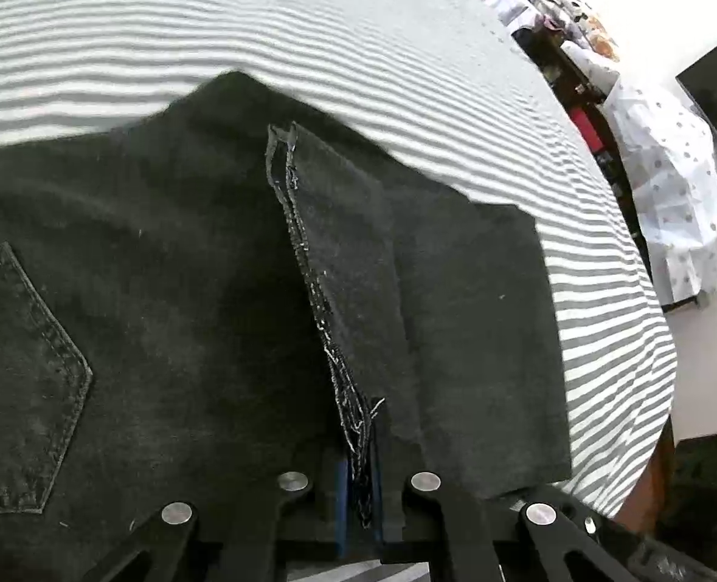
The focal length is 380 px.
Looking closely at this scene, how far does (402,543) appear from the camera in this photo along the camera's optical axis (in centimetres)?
6.1

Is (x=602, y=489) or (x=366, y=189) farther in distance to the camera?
(x=602, y=489)

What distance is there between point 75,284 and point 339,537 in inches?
5.43

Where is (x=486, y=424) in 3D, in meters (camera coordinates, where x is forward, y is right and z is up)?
(0.193, 0.072, -0.075)

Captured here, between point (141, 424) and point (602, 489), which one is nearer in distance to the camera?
point (141, 424)

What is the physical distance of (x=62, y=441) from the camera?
3.98 inches

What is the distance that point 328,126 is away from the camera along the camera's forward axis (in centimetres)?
21.7

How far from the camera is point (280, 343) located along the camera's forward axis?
161 mm

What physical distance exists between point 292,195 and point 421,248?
9.4 cm

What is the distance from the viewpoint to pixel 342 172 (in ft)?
0.631

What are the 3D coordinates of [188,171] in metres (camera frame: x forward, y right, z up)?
(0.168, -0.085, 0.061)

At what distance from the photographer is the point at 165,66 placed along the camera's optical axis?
0.191 metres

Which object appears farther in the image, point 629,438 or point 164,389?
point 629,438

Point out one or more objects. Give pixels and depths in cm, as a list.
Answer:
- grey-and-white striped bed (171, 39): 20.2 cm

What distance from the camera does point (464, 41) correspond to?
0.498 metres

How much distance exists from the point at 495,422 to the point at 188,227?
19.4cm

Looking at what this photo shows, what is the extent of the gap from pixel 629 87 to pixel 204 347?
175.6 centimetres

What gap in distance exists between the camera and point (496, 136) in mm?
375
